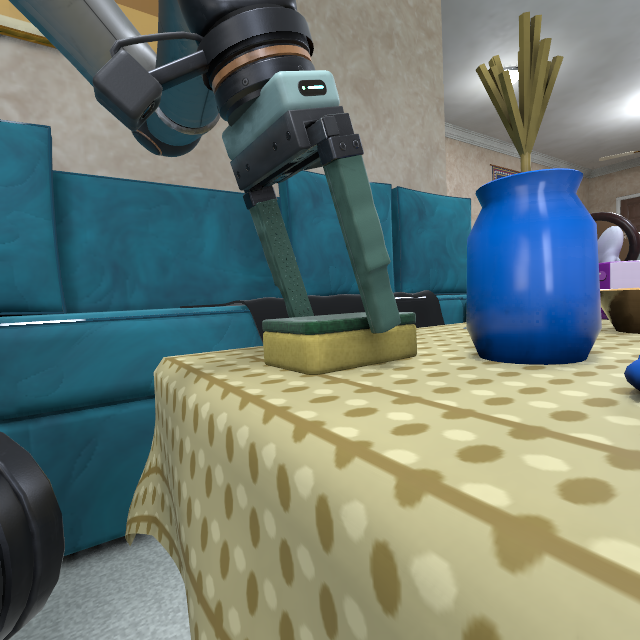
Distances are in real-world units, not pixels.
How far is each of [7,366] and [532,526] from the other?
0.805m

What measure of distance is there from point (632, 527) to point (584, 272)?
17.9 cm

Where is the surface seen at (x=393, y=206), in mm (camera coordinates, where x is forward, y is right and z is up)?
(1997, 387, 597)

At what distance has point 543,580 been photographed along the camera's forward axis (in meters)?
0.061

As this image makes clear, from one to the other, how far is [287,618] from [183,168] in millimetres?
1889

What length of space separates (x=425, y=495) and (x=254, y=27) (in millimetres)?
228

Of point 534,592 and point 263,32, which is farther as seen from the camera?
point 263,32

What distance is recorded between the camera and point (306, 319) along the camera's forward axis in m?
0.242

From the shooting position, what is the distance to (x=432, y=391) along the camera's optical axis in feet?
0.557

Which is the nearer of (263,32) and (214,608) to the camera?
(214,608)

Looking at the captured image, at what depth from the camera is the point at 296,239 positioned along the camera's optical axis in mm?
1620

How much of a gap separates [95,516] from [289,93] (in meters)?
0.830

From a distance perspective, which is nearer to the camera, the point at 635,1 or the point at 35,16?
the point at 35,16

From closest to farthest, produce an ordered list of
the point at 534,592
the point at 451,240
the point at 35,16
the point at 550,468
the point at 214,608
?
1. the point at 534,592
2. the point at 550,468
3. the point at 214,608
4. the point at 35,16
5. the point at 451,240

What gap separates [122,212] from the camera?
1404 millimetres

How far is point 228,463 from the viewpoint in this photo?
6.70 inches

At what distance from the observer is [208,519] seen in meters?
0.186

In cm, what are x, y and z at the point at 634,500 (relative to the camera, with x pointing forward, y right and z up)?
(7.6, 6.3, -3.6)

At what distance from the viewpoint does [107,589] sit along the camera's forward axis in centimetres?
64.0

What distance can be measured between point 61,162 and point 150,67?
1391mm

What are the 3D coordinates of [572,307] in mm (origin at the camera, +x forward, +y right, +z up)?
(208, 138, 7)

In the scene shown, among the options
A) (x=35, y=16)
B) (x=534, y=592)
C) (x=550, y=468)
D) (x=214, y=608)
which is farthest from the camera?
(x=35, y=16)

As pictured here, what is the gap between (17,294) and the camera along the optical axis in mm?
1109
